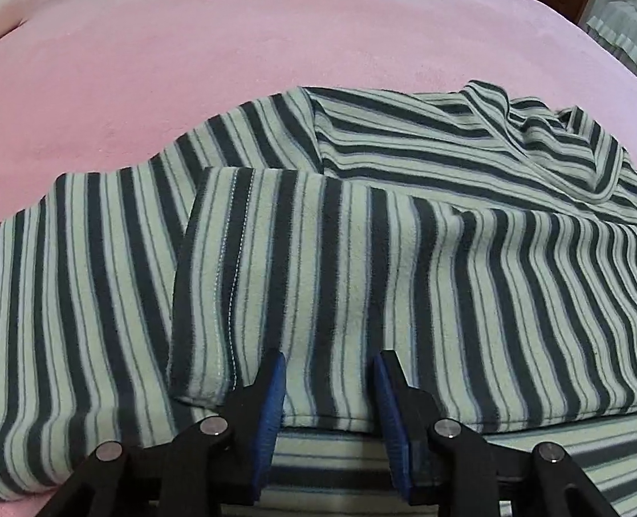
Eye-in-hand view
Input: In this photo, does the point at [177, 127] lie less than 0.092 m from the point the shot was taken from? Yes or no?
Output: No.
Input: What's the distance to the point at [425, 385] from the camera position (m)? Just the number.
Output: 0.107
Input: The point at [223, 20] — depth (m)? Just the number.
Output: 0.290
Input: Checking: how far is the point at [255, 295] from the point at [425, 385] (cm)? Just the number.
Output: 6.4
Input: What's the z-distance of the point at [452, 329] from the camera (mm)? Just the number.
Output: 119
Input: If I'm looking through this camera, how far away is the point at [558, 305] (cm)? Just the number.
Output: 12.9
